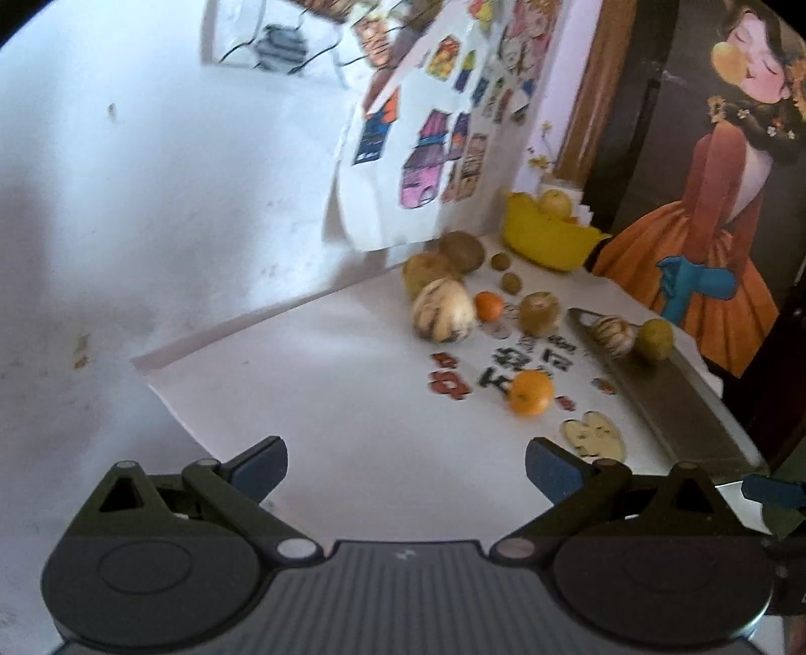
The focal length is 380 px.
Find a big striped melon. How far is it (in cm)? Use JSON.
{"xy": [444, 311], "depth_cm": 28.6}
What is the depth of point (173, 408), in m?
0.171
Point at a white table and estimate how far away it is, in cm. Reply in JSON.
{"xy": [323, 383], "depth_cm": 23.1}
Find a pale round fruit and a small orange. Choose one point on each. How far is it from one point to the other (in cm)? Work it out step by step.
Pale round fruit: at (539, 314), depth: about 36.1 cm
Small orange: at (489, 306), depth: about 36.4 cm
Offset in the image plane: about 5.3 cm
Depth offset = 36.4 - 36.1 = 0.3 cm
Total distance = sqrt(offset in the image plane^2 + depth offset^2) = sqrt(5.3^2 + 0.3^2) = 5.3 cm
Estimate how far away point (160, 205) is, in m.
0.153
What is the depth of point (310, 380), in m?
0.229
